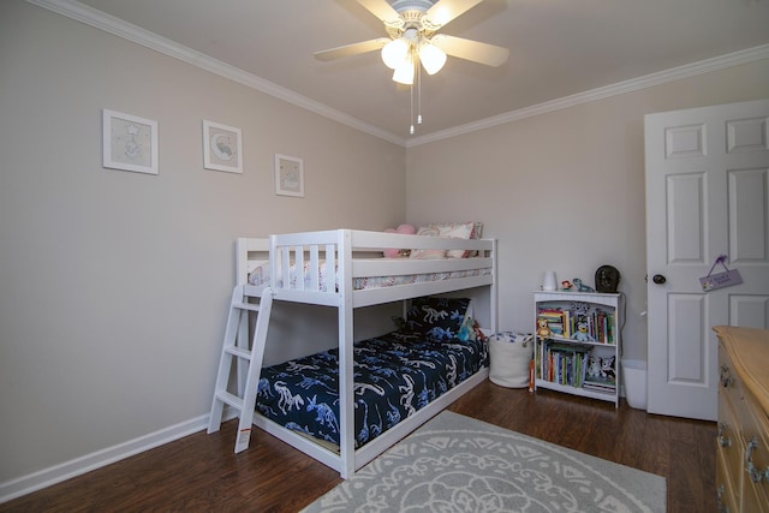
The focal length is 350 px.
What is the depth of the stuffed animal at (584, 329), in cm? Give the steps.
Opposite edges: (586, 319), (586, 342)
Physical size ≈ 17.6 cm
Apparent size = 342 - 319 = 23 px
Depth = focal length · physical size / apparent size = 350 · 17.6 / 23 = 267.8 cm
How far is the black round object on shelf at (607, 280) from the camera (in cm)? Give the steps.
Opposite edges: (607, 264), (607, 293)
Physical size ≈ 22.3 cm
Apparent size = 293 - 264 = 29 px
Depth = focal length · physical size / apparent size = 350 · 22.3 / 29 = 269.1 cm
